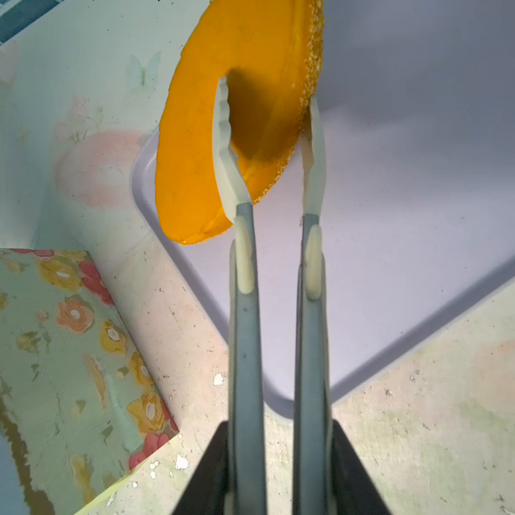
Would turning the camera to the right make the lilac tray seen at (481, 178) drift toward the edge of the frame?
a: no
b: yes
a
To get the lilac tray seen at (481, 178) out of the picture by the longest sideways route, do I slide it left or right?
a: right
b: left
b
